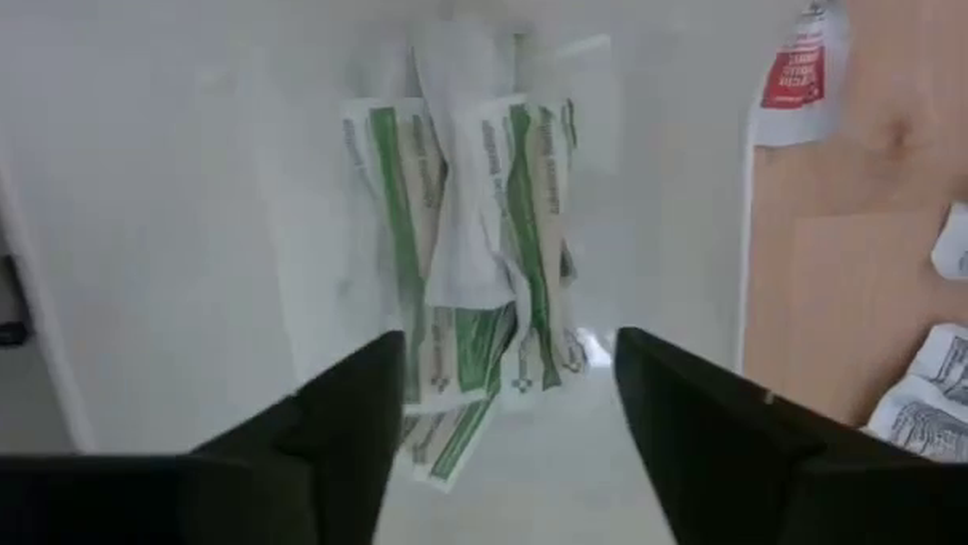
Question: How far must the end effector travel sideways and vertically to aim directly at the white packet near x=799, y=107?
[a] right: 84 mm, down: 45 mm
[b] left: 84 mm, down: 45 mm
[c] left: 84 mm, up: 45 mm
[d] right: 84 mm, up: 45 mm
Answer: d

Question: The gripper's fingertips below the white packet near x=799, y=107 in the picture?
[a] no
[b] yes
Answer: b

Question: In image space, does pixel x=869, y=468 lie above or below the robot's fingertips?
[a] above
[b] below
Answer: b

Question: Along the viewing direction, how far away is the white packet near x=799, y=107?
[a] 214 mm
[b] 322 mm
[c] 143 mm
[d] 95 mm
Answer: c

